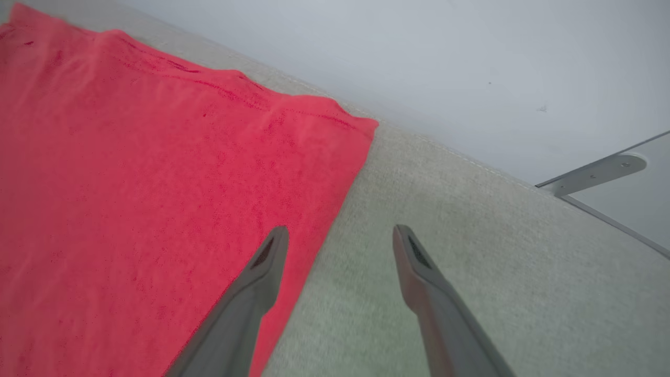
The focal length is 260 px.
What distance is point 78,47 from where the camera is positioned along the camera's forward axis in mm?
261

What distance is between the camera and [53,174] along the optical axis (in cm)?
21.1

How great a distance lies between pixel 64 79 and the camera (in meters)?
0.248

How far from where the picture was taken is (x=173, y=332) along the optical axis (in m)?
0.172

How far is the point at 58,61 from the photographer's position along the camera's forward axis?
256 millimetres

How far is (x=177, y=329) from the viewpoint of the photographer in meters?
0.173

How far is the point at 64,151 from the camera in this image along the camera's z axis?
0.216 metres

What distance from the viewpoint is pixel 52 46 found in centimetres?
26.0

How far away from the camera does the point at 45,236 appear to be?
0.640ft
